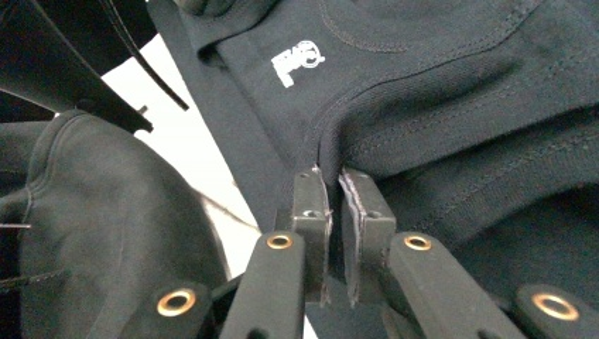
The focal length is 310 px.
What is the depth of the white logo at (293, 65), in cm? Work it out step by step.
Real size ≈ 2.3 cm
Endpoints: (277, 75), (318, 50)
Size in pixels = √((318 - 277)² + (75 - 50)²) = 48 px
Depth = focal length · real size / size in pixels = 310 · 2.3 / 48 = 14.9 cm
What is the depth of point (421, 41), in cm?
9.9
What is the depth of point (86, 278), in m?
0.205
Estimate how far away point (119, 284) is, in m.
0.175
